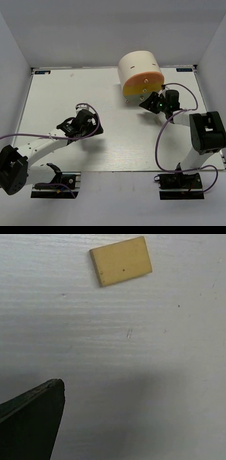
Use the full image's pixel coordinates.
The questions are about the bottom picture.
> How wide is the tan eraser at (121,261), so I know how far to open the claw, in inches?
0.9 inches
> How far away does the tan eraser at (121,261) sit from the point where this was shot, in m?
0.181 meters
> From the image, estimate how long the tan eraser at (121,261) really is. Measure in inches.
1.3 inches
